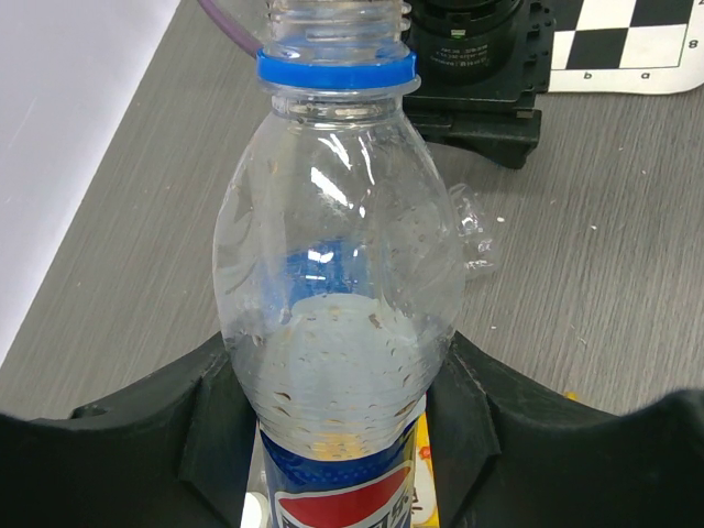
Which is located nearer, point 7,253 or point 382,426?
point 382,426

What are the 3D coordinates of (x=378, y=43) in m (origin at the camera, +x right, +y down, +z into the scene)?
(0.005, -0.038, 0.082)

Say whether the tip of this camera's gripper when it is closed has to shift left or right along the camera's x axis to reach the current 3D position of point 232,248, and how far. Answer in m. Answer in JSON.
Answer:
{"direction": "left", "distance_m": 0.019}

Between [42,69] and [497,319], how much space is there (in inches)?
22.78

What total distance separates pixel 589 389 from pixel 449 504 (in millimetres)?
224

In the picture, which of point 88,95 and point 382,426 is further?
point 88,95

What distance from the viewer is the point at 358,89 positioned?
0.266 feet

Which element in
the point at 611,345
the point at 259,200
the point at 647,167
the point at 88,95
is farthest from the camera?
the point at 88,95

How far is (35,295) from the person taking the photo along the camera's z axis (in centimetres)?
57.2

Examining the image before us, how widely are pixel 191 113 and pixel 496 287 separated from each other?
1.355ft

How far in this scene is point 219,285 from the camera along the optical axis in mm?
97

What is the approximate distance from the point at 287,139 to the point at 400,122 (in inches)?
0.86

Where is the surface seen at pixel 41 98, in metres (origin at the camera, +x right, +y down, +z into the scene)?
(-0.368, -0.196, 0.555)

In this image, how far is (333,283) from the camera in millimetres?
86

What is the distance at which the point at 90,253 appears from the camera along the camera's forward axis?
0.552m

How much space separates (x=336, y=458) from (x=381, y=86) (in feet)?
0.253

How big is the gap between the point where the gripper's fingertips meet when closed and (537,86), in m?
0.198

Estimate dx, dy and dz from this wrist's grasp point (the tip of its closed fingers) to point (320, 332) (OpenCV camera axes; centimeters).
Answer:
(-0.2, -0.6, -6.1)

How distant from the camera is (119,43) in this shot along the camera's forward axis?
61.8 cm

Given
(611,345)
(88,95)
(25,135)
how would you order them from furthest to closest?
1. (88,95)
2. (25,135)
3. (611,345)

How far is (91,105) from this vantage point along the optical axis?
0.605 meters

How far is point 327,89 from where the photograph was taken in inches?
3.18

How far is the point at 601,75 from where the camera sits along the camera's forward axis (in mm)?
352

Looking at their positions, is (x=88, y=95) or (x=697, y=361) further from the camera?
(x=88, y=95)

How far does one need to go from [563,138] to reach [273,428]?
328mm

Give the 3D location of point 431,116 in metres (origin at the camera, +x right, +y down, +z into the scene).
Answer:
(0.048, -0.089, 0.287)

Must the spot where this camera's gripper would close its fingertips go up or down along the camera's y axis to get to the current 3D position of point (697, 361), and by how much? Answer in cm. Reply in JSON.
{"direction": "down", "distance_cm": 3.7}
